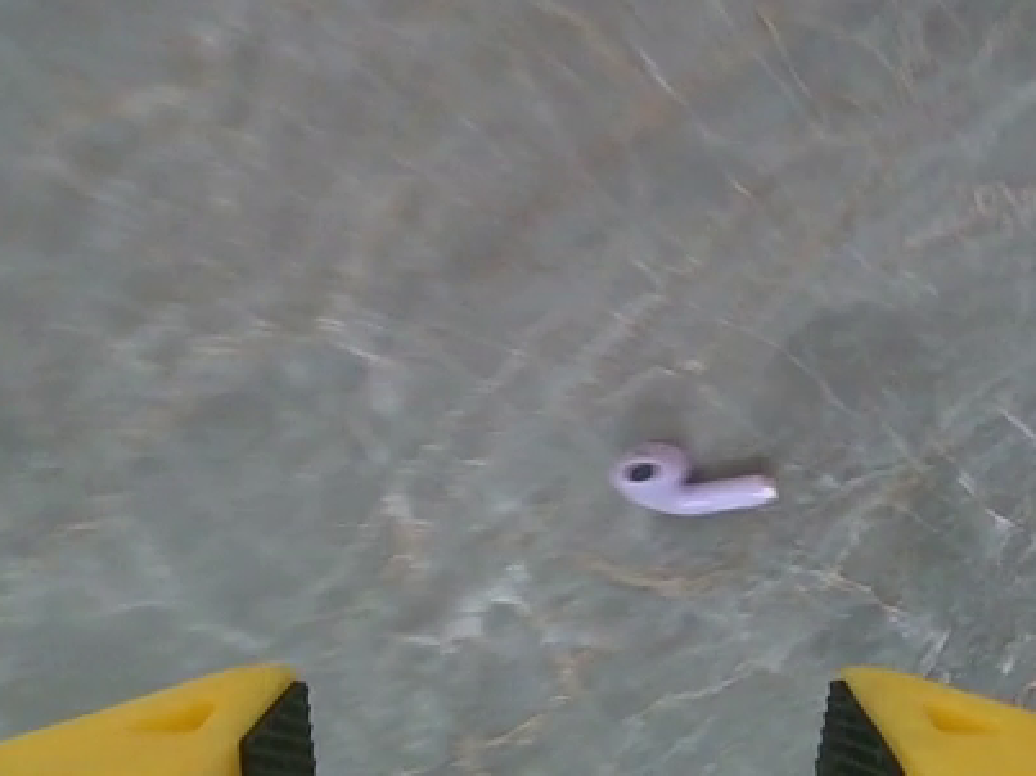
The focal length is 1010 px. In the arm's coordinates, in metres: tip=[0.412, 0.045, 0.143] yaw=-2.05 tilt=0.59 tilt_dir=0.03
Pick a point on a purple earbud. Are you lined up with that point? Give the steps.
Purple earbud: pixel (651, 474)
Spot straight below the gripper: (747, 532)
Gap right in the image ≈ -0.020 m
Gap up in the image ≈ 0.011 m
Image right, in the arm's axes = (cos(yaw), sin(yaw)) = (cos(-2.05), sin(-2.05)) = (-0.461, -0.887)
Image up, in the arm's axes = (-sin(yaw), cos(yaw)) = (0.887, -0.461)
Move = gap right · image right + gap up · image up = -0.020 · (-0.461, -0.887) + 0.011 · (0.887, -0.461) = (0.019, 0.013) m
New position = tip + move = (0.412, 0.045) + (0.019, 0.013) = (0.431, 0.058) m
Length of the move = √(0.019² + 0.013²) = 0.023 m
Lined up (within 0.02 m)? 0.023 ≥ 0.02, so no
